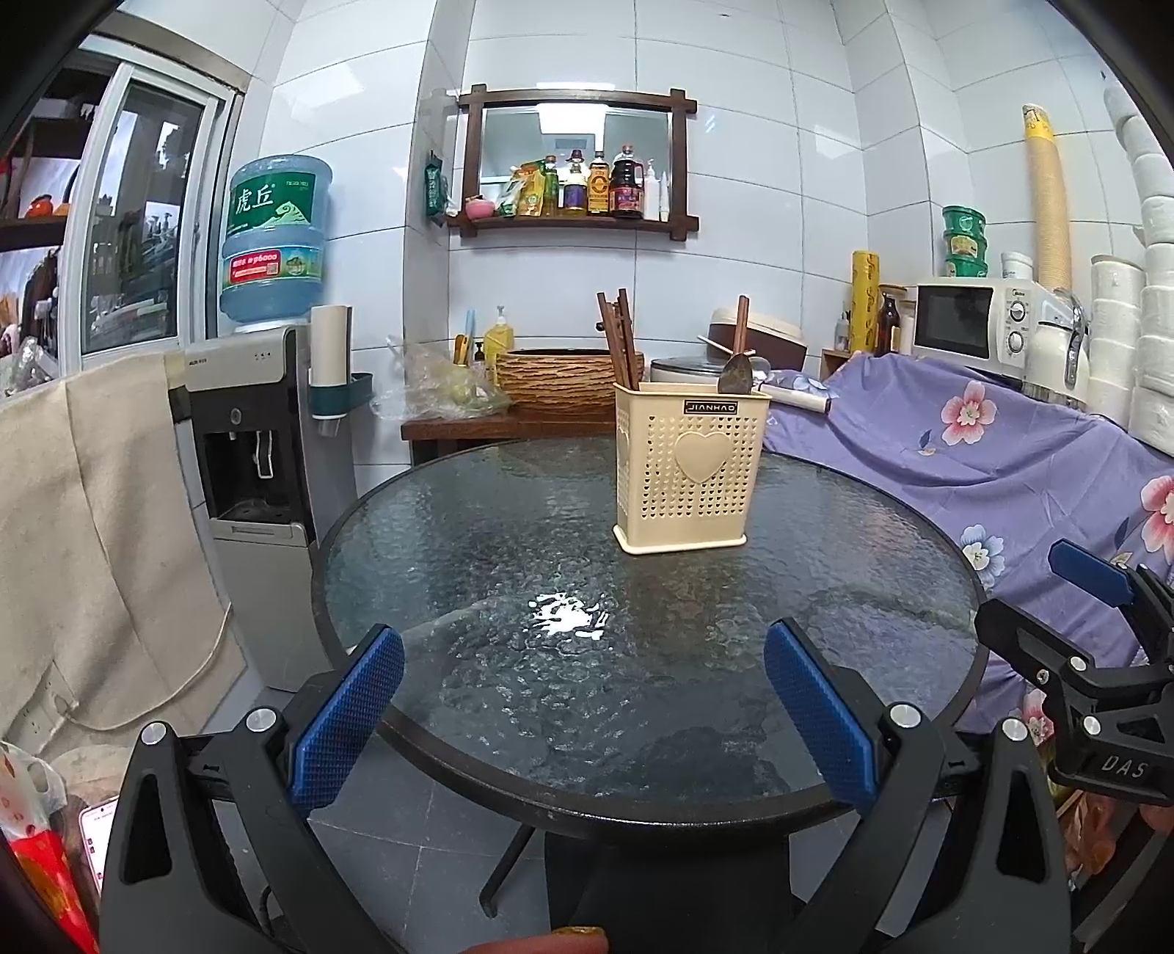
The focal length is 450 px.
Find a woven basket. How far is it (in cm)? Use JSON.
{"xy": [564, 379], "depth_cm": 100.1}
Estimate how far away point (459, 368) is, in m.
1.091
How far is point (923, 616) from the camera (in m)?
0.315
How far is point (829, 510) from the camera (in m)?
0.553
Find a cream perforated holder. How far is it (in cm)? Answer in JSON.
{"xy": [687, 442], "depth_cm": 39.7}
